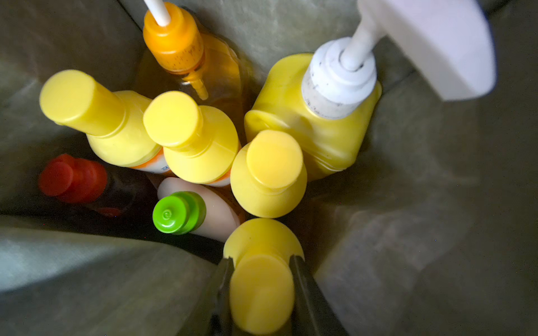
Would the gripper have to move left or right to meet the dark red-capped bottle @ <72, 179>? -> Left
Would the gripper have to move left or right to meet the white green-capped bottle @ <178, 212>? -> Left
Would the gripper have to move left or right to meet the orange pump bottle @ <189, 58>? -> Left
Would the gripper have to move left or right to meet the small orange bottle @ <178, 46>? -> Left
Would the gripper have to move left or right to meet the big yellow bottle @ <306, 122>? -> Right
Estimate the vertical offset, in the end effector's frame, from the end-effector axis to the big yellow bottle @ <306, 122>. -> 5.4 centimeters up
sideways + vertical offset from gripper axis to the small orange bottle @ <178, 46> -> 5.9 centimeters to the left, 9.6 centimeters up
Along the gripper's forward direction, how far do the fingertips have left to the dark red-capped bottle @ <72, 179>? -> 4.4 centimeters
